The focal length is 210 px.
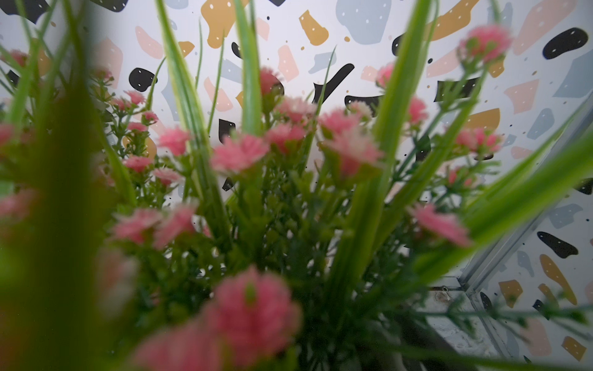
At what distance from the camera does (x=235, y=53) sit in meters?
0.25

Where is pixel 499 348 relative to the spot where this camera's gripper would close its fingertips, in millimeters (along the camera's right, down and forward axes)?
(380, 231, 286)

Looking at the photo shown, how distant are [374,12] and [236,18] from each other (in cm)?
15.1

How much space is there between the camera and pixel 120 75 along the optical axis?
27.2 centimetres

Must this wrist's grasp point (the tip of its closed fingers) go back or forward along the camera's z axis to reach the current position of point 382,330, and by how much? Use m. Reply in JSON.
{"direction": "back", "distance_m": 0.021}

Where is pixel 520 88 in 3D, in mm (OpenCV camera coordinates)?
(282, -109, 257)

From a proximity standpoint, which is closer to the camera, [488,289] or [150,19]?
[150,19]

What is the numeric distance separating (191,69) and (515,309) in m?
0.66

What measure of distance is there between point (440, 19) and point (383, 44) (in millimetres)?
59

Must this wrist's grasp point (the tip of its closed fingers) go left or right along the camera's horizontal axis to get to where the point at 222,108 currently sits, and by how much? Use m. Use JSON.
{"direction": "left", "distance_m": 0.098}

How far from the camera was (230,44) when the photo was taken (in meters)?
0.25

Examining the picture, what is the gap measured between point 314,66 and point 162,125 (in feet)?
0.77

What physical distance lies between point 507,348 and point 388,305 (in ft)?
1.87

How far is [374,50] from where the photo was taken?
244mm

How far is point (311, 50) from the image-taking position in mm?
248

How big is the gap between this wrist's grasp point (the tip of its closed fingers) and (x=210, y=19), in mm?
280

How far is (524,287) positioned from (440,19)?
1.460 feet

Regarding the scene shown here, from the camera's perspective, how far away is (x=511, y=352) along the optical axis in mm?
397

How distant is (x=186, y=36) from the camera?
24.5 centimetres

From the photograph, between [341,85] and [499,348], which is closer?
[341,85]

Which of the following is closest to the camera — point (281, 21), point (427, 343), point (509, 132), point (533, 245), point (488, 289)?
point (427, 343)

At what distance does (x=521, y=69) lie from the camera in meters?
0.24

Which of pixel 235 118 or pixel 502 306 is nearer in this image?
pixel 235 118

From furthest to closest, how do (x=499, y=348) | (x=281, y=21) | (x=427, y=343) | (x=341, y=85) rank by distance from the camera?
(x=499, y=348), (x=341, y=85), (x=281, y=21), (x=427, y=343)

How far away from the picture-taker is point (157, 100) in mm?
288

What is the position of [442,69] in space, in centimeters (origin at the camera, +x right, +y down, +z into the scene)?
(18.1, -12.9, 25.0)

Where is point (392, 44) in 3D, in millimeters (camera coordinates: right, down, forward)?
(115, -149, 240)
